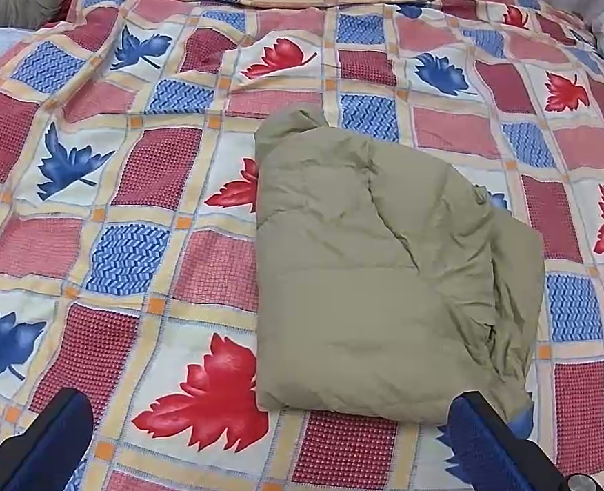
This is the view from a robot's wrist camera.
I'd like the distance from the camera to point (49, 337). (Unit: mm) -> 429
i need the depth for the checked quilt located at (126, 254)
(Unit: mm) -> 482
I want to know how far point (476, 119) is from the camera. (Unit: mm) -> 676
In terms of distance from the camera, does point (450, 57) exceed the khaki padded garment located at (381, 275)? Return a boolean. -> true
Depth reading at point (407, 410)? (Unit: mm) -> 335
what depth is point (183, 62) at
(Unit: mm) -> 668
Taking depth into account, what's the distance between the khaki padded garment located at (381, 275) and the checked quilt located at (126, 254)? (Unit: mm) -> 300
